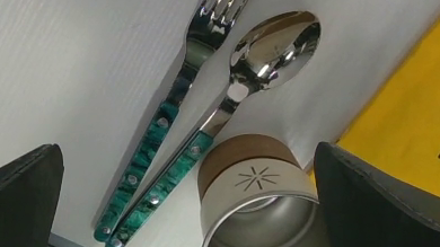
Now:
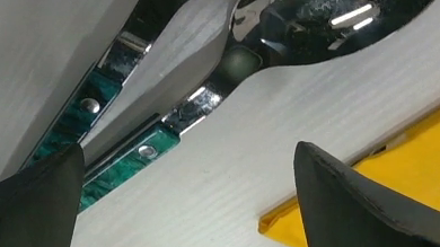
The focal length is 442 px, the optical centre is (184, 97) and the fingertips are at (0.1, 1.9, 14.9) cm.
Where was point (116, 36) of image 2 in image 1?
[174, 81]
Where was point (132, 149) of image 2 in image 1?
[186, 150]
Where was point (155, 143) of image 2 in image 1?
[199, 144]
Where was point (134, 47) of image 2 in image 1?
[183, 85]
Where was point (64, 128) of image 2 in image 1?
[149, 140]
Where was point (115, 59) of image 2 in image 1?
[174, 93]
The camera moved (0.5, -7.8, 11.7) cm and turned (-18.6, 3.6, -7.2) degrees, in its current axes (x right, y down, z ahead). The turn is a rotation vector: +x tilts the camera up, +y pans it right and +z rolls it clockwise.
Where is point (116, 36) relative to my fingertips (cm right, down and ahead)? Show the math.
Match in image 1: (174, 81)
Lens distortion: small
With the camera's turn undone = (174, 81) rotated by (18.6, -3.6, 7.2) degrees = (156, -73)
Parallax in y = -73 - 36 = -109 px
Pixels from centre = -73 - 97 = -170 px
Depth = (focal length · move down - pixels from centre · move ahead) / parallax = (442 · (-7.8) - (-170) · 11.7) / (-109) = (-3447.6 - (-1989)) / (-109) = -1458.6 / (-109) = 13.4 cm
Right of the camera = (x - centre x) · depth / focal length = (116 - 184) · 13.4 / 442 = -2.1 cm
Down from the camera = (y - centre y) · depth / focal length = (36 - 97) · 13.4 / 442 = -1.8 cm
Offset = (right, down, depth) - fingertips = (-2.1, -1.8, 13.4) - (0.1, 1.9, 14.9) = (-2.2, -3.7, -1.5) cm
If I closed now, would that point be between the fingertips? no
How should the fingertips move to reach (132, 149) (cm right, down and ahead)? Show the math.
Match in image 1: (186, 150)
Lens distortion: small
With the camera's turn undone = (186, 150) rotated by (18.6, -3.6, 7.2) degrees = (160, 3)
Parallax in y = 3 - 149 = -146 px
Pixels from centre = 3 - 97 = -94 px
Depth = (focal length · move down - pixels from centre · move ahead) / parallax = (442 · (-7.8) - (-94) · 11.7) / (-146) = (-3447.6 - (-1099.8)) / (-146) = -2347.8 / (-146) = 16.1 cm
Right of the camera = (x - centre x) · depth / focal length = (132 - 184) · 16.1 / 442 = -1.9 cm
Down from the camera = (y - centre y) · depth / focal length = (149 - 97) · 16.1 / 442 = 1.9 cm
Offset = (right, down, depth) - fingertips = (-1.9, 1.9, 16.1) - (0.1, 1.9, 14.9) = (-2.0, 0.0, 1.2) cm
If I closed now, would that point be between the fingertips? maybe
